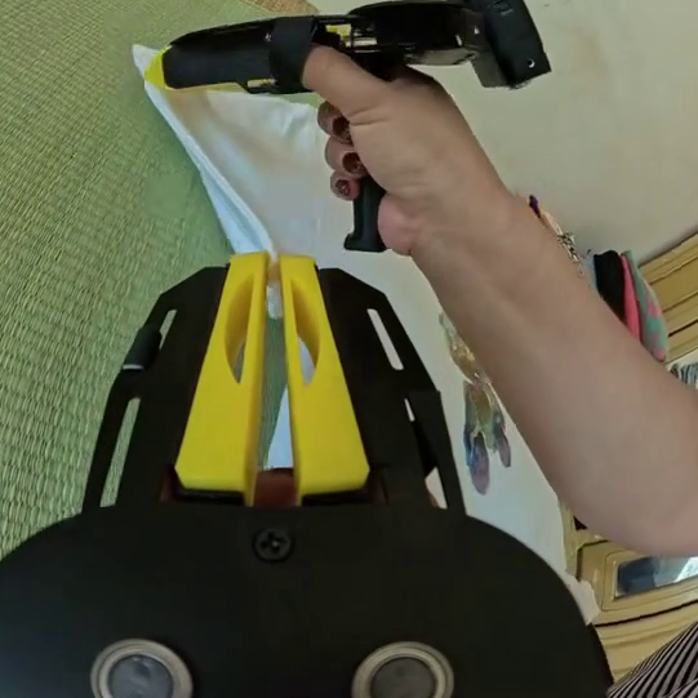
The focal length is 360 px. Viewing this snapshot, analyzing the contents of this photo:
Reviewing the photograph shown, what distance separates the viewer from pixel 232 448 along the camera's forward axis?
69 mm

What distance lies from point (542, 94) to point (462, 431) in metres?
1.09

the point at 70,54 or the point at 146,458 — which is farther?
the point at 70,54

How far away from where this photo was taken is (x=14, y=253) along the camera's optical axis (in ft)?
0.47

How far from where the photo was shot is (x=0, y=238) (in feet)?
0.45

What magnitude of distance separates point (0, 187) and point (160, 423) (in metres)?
0.22

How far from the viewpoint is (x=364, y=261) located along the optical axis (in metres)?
0.41

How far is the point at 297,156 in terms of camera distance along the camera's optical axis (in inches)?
14.40

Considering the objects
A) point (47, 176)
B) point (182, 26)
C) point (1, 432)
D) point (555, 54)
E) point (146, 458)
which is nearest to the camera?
point (146, 458)

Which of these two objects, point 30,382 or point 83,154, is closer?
point 30,382

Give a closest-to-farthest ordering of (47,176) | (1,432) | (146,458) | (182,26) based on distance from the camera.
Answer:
(146,458), (1,432), (47,176), (182,26)

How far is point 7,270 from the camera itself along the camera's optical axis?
0.461 feet

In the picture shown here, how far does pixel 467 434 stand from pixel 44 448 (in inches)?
17.84

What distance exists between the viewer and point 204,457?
66 millimetres

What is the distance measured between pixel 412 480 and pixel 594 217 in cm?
182.7

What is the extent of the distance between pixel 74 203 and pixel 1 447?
0.16m

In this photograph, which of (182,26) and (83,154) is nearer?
(83,154)

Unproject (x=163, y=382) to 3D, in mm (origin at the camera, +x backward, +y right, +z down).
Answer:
(-75, -41, 9)

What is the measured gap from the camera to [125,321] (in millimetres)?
196

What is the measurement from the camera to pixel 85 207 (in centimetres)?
18.5

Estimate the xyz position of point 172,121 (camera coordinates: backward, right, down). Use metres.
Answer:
(-0.243, -0.148, -0.193)

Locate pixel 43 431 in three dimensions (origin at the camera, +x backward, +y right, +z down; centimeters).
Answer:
(-14.5, -15.5, 5.3)

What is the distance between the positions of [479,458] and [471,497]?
0.193 ft
